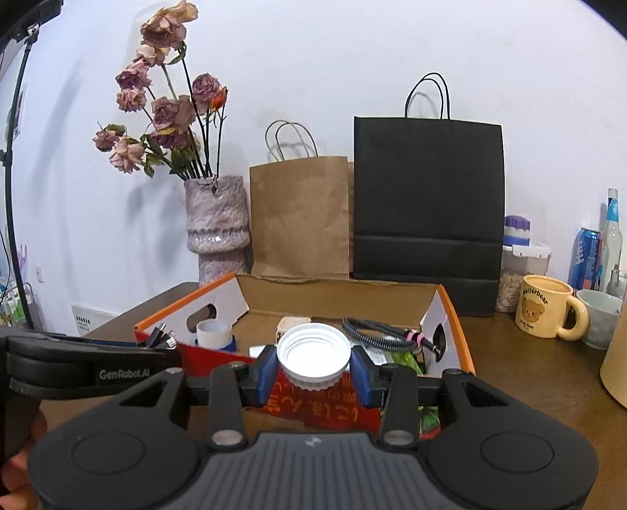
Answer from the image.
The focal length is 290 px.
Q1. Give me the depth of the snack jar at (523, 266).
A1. approx. 41.0 centimetres

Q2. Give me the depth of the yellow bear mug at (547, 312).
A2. approx. 33.7 centimetres

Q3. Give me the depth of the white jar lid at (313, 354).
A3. approx. 14.5 centimetres

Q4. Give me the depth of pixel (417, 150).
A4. approx. 41.0 centimetres

